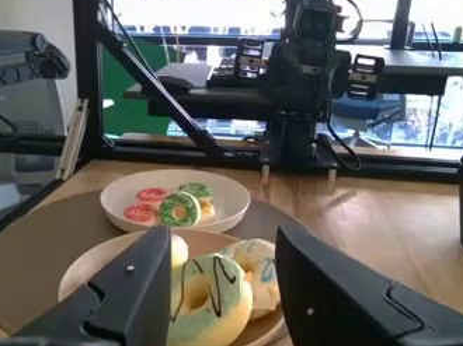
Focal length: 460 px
From the end effector fingertips to the green donut at (181, 208) it is 44.7 cm.
